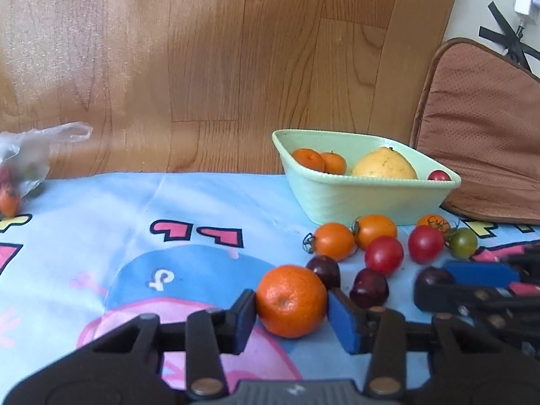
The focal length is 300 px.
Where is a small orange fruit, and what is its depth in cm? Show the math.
Location: (291, 295)
Edge pixels: (291, 264), (291, 338)
Size in pixels = 338 - 264 = 74 px
True size ≈ 3.6 cm
Depth = focal length * true size / size in pixels = 300 * 3.6 / 74 = 14.6 cm
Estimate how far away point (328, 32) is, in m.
0.306
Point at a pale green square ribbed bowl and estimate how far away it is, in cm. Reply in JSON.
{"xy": [343, 199], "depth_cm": 23.6}
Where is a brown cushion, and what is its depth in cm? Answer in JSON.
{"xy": [489, 120], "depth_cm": 38.2}
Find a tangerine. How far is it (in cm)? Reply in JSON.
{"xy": [334, 162], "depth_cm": 33.5}
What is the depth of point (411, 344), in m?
0.091
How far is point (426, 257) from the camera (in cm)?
21.7
